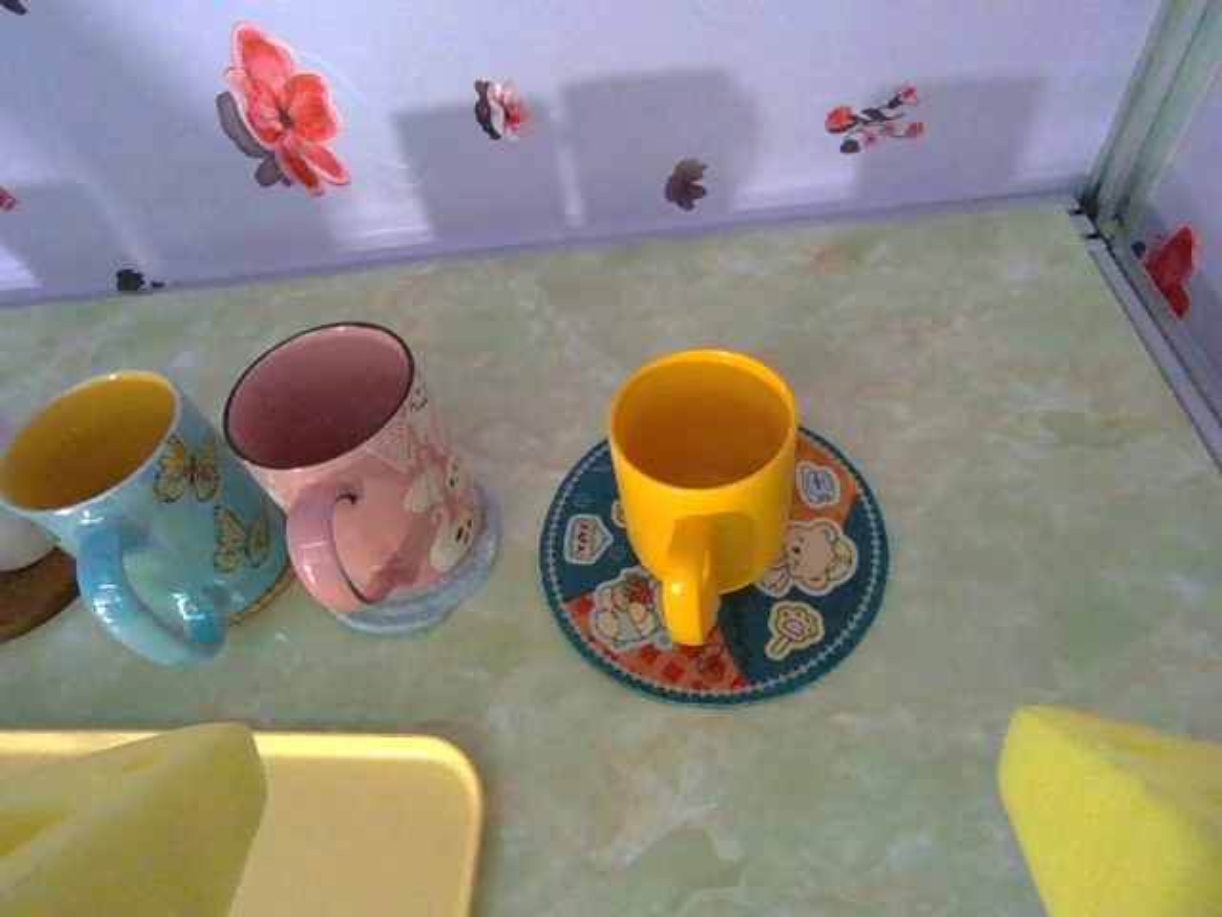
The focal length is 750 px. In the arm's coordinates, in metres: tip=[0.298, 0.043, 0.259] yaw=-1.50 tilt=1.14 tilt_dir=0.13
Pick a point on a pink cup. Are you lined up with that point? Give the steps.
Pink cup: at (333, 421)
Going straight down, the gripper lands: below the picture
Gap right in the picture ≈ -0.167 m
Gap up in the picture ≈ 0.223 m
Picture right, in the arm's axes = (cos(yaw), sin(yaw)) = (cos(-1.50), sin(-1.50)) = (0.071, -0.997)
Picture up, in the arm's axes = (-sin(yaw), cos(yaw)) = (0.997, 0.071)
Move = gap right · picture right + gap up · picture up = -0.167 · (0.071, -0.997) + 0.223 · (0.997, 0.071) = (0.210, 0.182) m
Goal = tip + move = (0.298, 0.043) + (0.210, 0.182) = (0.508, 0.225) m
Length of the move = √(0.210² + 0.182²) = 0.278 m
Lined up (within 0.02 m)? 0.278 ≥ 0.02, so no
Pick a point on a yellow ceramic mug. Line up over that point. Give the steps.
Yellow ceramic mug: at (701, 425)
Going straight down, the gripper lands: below the picture
Gap right in the picture ≈ 0.015 m
Gap up in the picture ≈ 0.220 m
Picture right, in the arm's axes = (cos(yaw), sin(yaw)) = (cos(-1.50), sin(-1.50)) = (0.071, -0.997)
Picture up, in the arm's axes = (-sin(yaw), cos(yaw)) = (0.997, 0.071)
Move = gap right · picture right + gap up · picture up = 0.015 · (0.071, -0.997) + 0.220 · (0.997, 0.071) = (0.220, 0.001) m
Goal = tip + move = (0.298, 0.043) + (0.220, 0.001) = (0.518, 0.044) m
Length of the move = √(0.220² + 0.001²) = 0.220 m
Already lined up (within 0.02 m)? 0.220 ≥ 0.02, so no
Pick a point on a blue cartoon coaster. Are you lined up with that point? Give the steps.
Blue cartoon coaster: at (791, 625)
Going straight down, the gripper lands: below the picture
Gap right in the picture ≈ 0.048 m
Gap up in the picture ≈ 0.139 m
Picture right, in the arm's axes = (cos(yaw), sin(yaw)) = (cos(-1.50), sin(-1.50)) = (0.071, -0.997)
Picture up, in the arm's axes = (-sin(yaw), cos(yaw)) = (0.997, 0.071)
Move = gap right · picture right + gap up · picture up = 0.048 · (0.071, -0.997) + 0.139 · (0.997, 0.071) = (0.142, -0.038) m
Goal = tip + move = (0.298, 0.043) + (0.142, -0.038) = (0.440, 0.005) m
Length of the move = √(0.142² + (-0.038)²) = 0.147 m
Lined up (within 0.02 m)? 0.147 ≥ 0.02, so no
